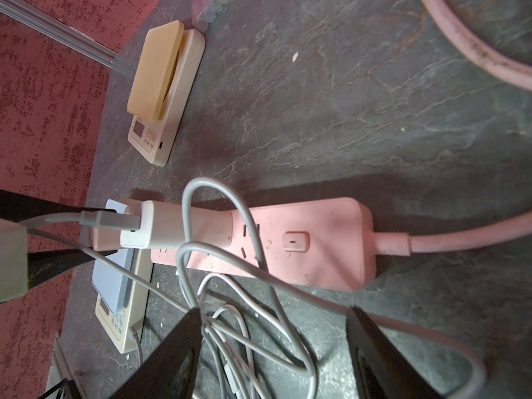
Operator: Sideways move to line up with the charger block at 116,322, please.
Robot: left 8.2in
Operator: does the tool need to go right to center on the pink power strip at 315,236
Robot: yes
Operator: Is the pink power strip at 315,236 still farther away than 3in along the line the tool tip is pointing?
Robot: no
Operator: How far above or below the gripper's pointing line does the pink power strip at 315,236 sit in the in-hand camera?
Robot: up 0.5in
